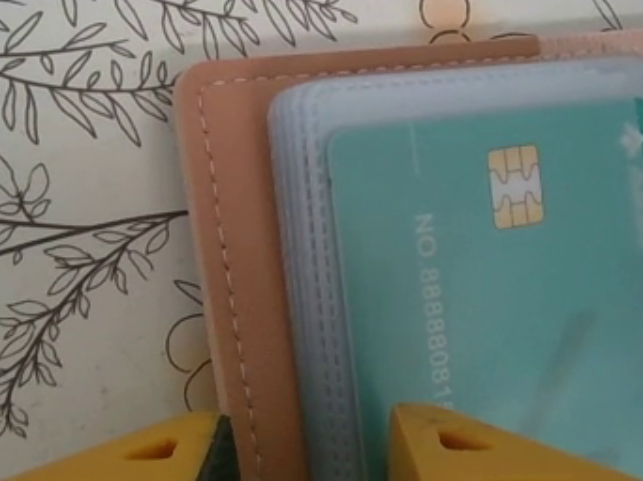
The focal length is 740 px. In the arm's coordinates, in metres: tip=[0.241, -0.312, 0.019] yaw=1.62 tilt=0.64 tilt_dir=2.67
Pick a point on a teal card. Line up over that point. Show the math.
Teal card: at (508, 263)
Spot straight below the gripper: (297, 437)
Offset right in the picture ≈ 0.030 m
Offset up in the picture ≈ 0.023 m
Picture right, in the arm's axes = (cos(yaw), sin(yaw)) = (cos(1.62), sin(1.62)) = (-0.049, 0.999)
Picture up, in the arm's axes = (-sin(yaw), cos(yaw)) = (-0.999, -0.049)
Move = offset right × picture right + offset up × picture up = 0.030 × (-0.049, 0.999) + 0.023 × (-0.999, -0.049) = (-0.024, 0.029) m
New position = tip + move = (0.241, -0.312) + (-0.024, 0.029) = (0.217, -0.283) m
Distance to move = √((-0.024)² + 0.029²) = 0.038 m
Lined up already (within 0.02 m)? 0.038 ≥ 0.02, so no
